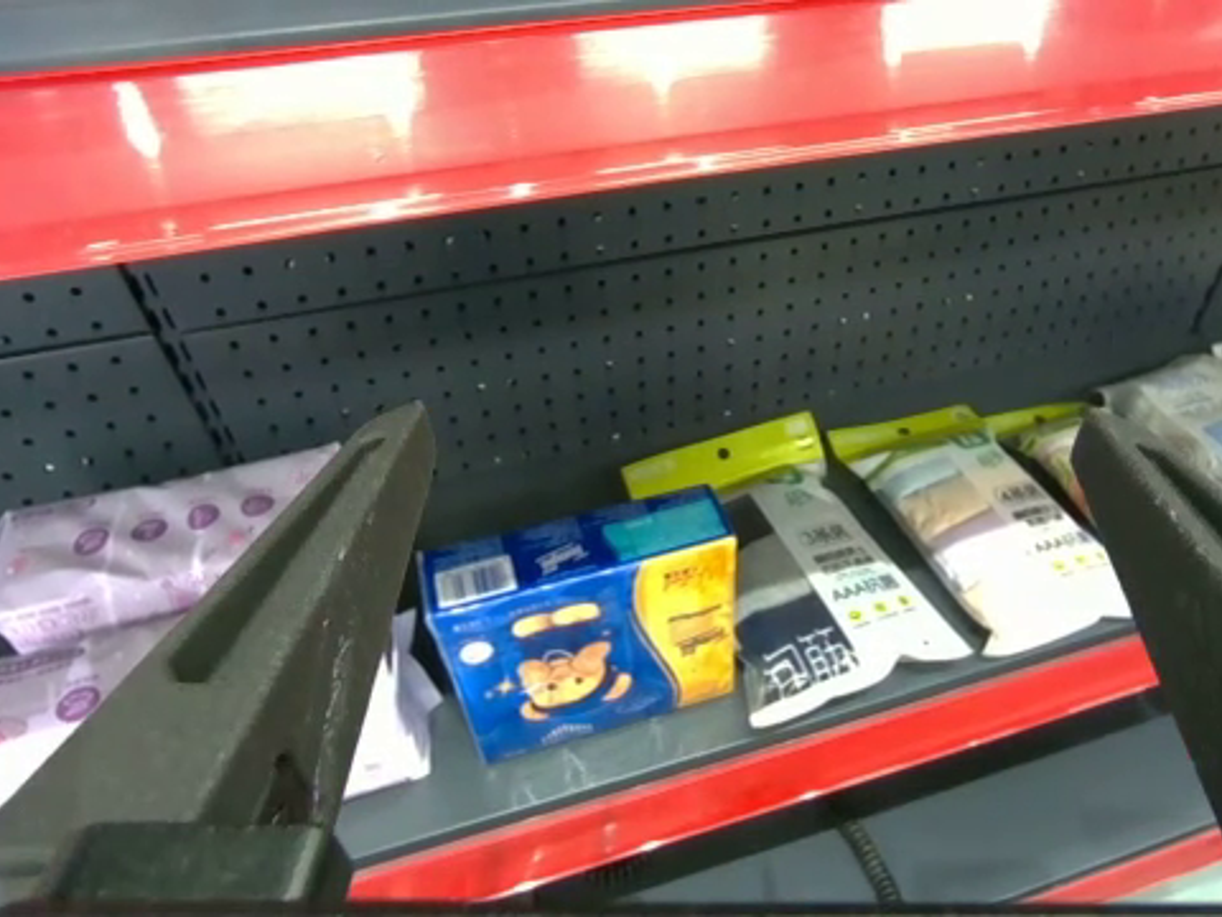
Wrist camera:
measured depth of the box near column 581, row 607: 43.2 cm
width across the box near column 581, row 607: 15.8 cm
